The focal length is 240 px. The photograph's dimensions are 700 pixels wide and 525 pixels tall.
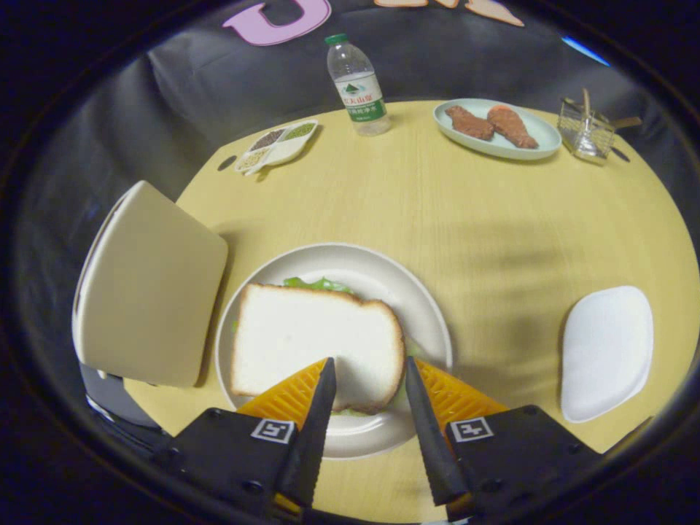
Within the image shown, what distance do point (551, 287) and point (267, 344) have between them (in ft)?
0.839

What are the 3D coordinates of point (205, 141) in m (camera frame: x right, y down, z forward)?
(-0.491, -0.459, 0.586)

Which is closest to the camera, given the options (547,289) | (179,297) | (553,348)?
(553,348)

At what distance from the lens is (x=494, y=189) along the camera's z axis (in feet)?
0.746

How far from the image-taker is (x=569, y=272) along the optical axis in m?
0.155

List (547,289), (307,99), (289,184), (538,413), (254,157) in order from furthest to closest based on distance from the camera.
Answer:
(307,99), (254,157), (289,184), (547,289), (538,413)

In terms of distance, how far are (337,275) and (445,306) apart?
10.1 centimetres

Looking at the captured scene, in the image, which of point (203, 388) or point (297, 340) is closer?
point (297, 340)

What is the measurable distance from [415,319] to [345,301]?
0.056 m

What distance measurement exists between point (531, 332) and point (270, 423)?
19.6 cm

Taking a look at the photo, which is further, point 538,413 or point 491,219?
point 491,219

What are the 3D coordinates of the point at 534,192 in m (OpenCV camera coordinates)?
(0.214, -0.100, 0.209)

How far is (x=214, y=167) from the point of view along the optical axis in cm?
50.9

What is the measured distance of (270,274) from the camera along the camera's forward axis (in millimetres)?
230

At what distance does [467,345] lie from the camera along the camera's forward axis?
161mm

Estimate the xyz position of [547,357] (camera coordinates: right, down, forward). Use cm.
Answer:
(15.9, 8.9, 13.0)

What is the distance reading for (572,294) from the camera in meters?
0.145

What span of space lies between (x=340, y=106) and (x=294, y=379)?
28.51 inches

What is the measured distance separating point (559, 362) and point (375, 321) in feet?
0.542

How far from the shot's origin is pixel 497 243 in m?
0.195

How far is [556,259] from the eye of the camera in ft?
0.546

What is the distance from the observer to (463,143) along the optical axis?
0.865 feet
